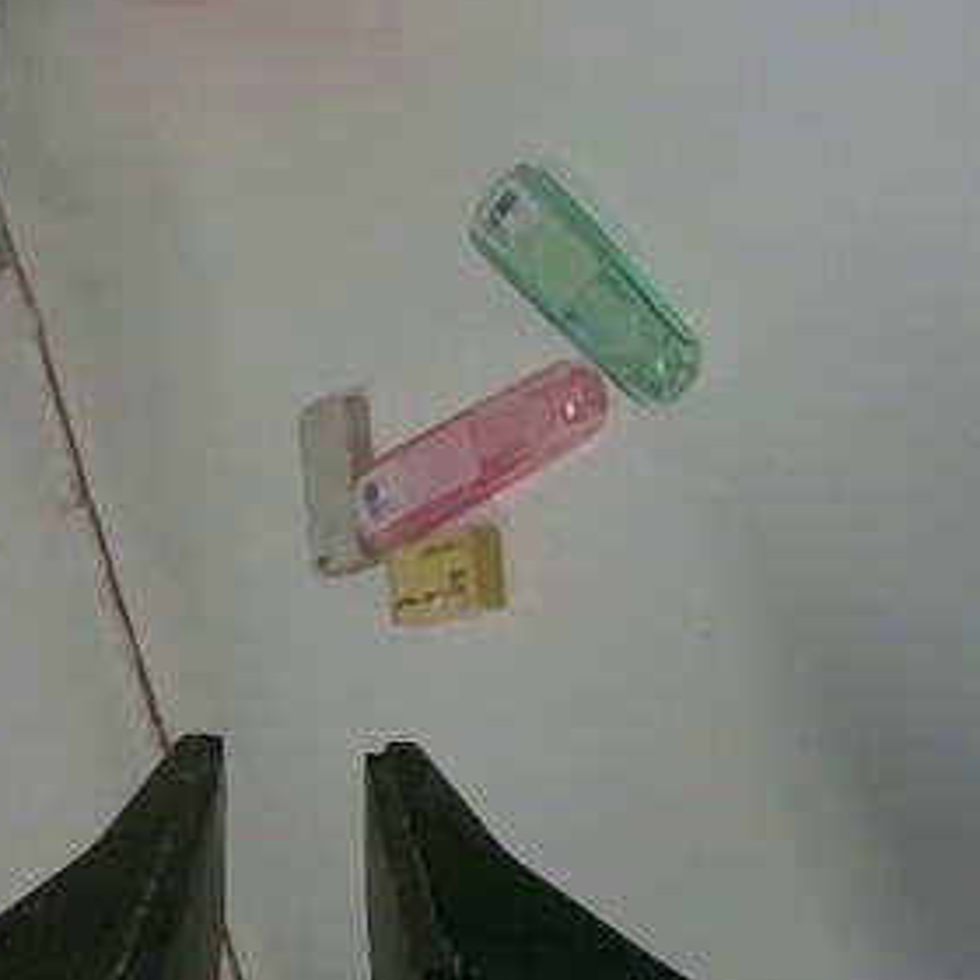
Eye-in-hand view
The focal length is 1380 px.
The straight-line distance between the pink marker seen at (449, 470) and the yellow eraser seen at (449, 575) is 1.2 inches.
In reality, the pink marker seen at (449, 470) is 1.0 inches wide.
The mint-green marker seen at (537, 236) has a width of 1.0 inches.
